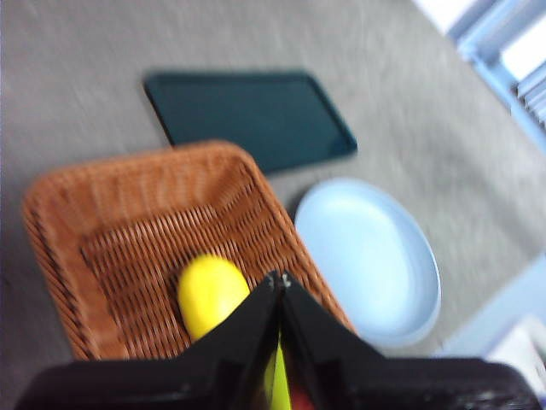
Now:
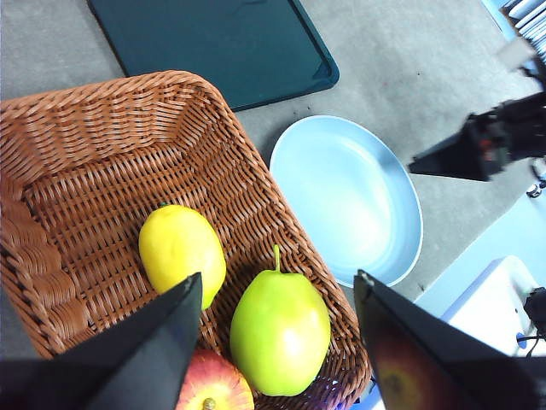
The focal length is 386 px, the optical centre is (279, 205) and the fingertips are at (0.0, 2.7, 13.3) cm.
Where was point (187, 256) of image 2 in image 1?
[221, 303]
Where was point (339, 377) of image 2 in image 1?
out of view
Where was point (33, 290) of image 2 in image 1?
[88, 328]
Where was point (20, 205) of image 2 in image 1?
[76, 254]
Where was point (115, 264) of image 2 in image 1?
[154, 309]
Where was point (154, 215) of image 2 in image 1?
[193, 265]
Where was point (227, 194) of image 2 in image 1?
[256, 248]
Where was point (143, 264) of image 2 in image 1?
[181, 309]
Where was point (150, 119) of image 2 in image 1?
[192, 183]
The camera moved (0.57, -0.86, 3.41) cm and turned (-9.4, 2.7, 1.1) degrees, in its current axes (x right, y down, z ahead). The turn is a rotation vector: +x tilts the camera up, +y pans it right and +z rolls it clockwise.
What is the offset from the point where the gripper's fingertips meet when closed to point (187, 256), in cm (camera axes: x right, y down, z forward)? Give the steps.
Same point in image 1: (221, 303)
Lens distortion: small
Without the rotation = (221, 303) rotated by (9.4, -2.7, -1.1) degrees = (205, 239)
Disparity in x = 205 - 187 = 18 px
Pixels from centre = 205 - 279 = -74 px
Depth = (focal length * move right - pixels from centre * move ahead) / disparity = (386 * 0.57 - (-74) * 3.41) / 18 = (220.02 - (-252.34)) / 18 = 472.36 / 18 = 26.2 cm
Right of the camera = (x - centre x) * depth / focal length = (187 - 279) * 26.2 / 386 = -6.2 cm
Down from the camera = (y - centre y) * depth / focal length = (256 - 205) * 26.2 / 386 = 3.5 cm
Offset = (right, down, depth) - fingertips = (-6.2, 3.5, 26.2) - (0.0, 2.7, 13.3) = (-6.2, 0.8, 12.9) cm
Between the fingers? no
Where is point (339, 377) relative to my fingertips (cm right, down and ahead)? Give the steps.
Same point in image 1: out of view, so can't triangulate
Estimated depth ≈ 30.2 cm
Right of the camera = (x - centre x) * depth / focal length = (339 - 279) * 30.2 / 386 = 4.7 cm
Down from the camera = (y - centre y) * depth / focal length = (377 - 205) * 30.2 / 386 = 13.5 cm
Offset = (right, down, depth) - fingertips = (4.7, 13.5, 30.2) - (0.0, 2.7, 13.3) = (4.7, 10.8, 16.9) cm
Between the fingers? no
